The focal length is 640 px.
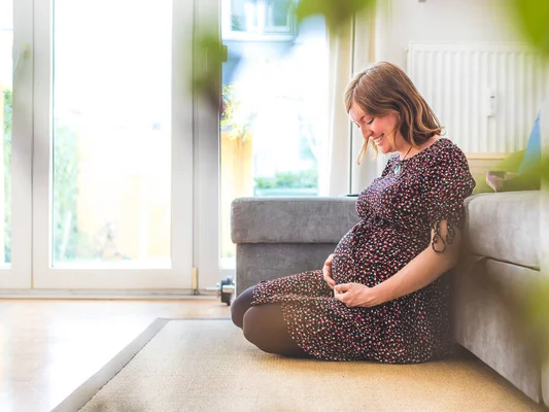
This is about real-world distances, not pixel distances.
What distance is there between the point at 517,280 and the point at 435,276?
1.27 m

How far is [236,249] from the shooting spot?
89.5 inches

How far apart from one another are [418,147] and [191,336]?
3.09 feet

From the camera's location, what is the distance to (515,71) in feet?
0.80

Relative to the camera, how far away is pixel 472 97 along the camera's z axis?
282 centimetres

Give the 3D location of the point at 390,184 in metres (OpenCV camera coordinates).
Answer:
(0.29, -0.05, 1.59)

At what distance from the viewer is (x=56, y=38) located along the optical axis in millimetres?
305

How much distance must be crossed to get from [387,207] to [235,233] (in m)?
0.78

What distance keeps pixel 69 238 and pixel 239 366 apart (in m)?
1.70

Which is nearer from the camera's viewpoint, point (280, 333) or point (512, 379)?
point (512, 379)

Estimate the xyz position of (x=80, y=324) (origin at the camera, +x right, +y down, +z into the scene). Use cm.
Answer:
(-69, 42, 229)

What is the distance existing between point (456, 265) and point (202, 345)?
2.53ft

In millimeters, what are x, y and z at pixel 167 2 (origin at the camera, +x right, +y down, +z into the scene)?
(-49, -94, 295)

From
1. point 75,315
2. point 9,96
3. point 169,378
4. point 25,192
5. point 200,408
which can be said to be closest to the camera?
point 9,96

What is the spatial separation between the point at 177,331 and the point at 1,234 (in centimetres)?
140

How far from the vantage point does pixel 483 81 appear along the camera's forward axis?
9.13ft

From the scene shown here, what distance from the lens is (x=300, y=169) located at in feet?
3.10

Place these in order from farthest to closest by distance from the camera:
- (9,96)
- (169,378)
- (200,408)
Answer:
1. (169,378)
2. (200,408)
3. (9,96)

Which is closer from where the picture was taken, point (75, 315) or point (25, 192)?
point (25, 192)

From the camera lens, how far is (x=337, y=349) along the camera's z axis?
163cm

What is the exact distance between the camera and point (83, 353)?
1827 mm

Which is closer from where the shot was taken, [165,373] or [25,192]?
[25,192]

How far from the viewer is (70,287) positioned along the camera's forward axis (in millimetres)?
3007
